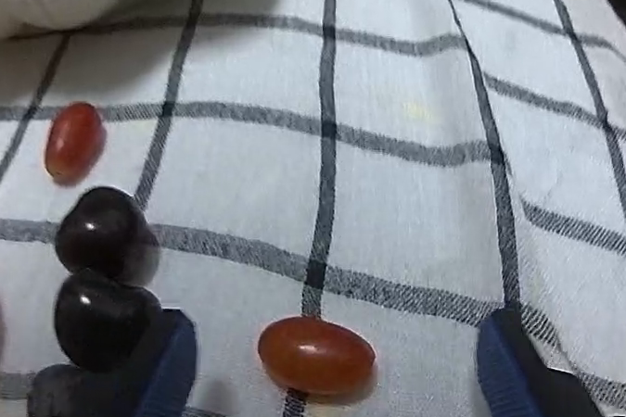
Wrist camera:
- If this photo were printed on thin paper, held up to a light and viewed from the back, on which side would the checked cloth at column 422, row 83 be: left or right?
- left
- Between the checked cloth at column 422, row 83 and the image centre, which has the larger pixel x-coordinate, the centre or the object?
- the object
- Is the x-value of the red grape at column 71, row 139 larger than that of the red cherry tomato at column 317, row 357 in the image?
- no
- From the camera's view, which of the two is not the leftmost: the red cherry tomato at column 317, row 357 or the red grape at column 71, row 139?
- the red cherry tomato
